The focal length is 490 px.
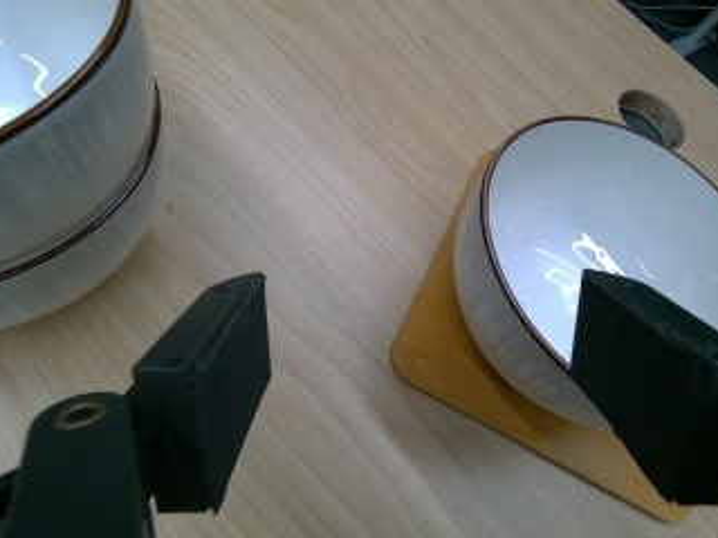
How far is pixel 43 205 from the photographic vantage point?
110 mm

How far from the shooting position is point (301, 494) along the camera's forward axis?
0.17 m

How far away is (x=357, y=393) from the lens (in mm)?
186

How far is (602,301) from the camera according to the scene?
0.288 feet

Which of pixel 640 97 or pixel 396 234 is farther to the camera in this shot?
pixel 640 97

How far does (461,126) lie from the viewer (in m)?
0.26

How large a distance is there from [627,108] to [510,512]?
0.901 feet

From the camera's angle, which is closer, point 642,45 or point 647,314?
point 647,314

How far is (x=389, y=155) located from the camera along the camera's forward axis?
244mm

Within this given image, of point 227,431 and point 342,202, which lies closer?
point 227,431

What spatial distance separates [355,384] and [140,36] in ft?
0.43

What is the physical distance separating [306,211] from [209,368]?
0.15 metres

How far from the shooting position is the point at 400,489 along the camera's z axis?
0.17 m

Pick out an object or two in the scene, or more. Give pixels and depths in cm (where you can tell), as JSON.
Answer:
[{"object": "small white bowl", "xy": [627, 225]}, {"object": "orange-brown square coaster", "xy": [445, 346], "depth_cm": 19.9}]

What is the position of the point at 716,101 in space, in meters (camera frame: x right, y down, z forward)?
(0.254, -0.119, 0.332)

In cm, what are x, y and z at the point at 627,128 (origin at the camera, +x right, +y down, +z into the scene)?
(10.9, -5.7, 19.2)

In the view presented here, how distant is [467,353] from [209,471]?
14.5cm

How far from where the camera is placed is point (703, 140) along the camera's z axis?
30.8 cm
